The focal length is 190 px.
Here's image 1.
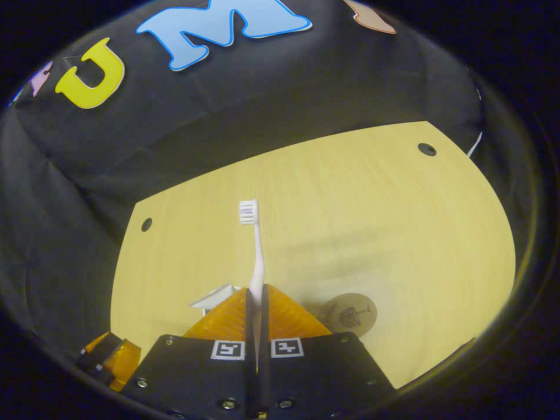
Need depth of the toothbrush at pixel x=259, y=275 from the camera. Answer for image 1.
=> 148 mm.
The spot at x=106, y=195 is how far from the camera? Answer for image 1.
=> 601 mm.
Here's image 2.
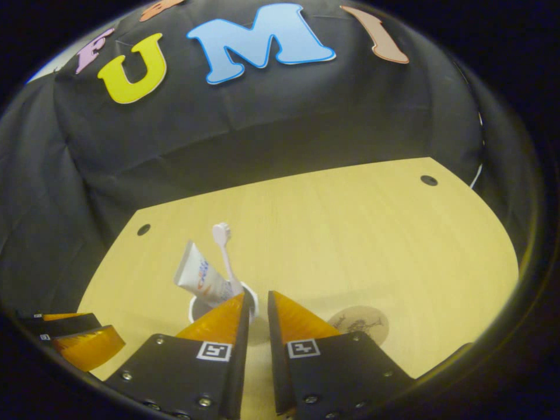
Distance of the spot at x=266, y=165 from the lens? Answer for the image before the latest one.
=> 483 mm.
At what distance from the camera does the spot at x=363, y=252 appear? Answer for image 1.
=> 278 mm.
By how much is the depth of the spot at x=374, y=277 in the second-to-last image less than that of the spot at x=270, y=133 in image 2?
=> 215 mm.
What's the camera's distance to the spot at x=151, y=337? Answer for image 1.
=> 256 mm.
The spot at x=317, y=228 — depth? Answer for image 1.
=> 331 mm.
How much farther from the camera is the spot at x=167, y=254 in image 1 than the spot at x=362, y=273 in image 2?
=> 153 mm.
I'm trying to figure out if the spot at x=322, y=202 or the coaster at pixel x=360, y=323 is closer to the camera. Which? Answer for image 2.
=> The coaster at pixel x=360, y=323.
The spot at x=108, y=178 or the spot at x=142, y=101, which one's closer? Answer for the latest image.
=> The spot at x=142, y=101.
